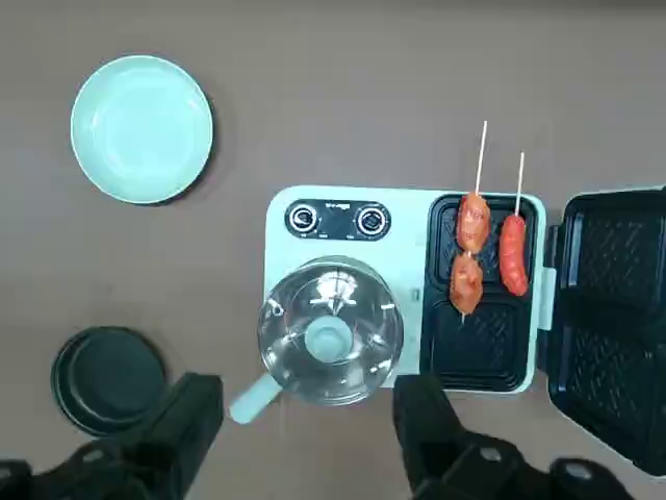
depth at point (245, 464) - 590 mm.
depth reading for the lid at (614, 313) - 404 mm.
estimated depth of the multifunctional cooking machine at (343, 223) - 509 mm.
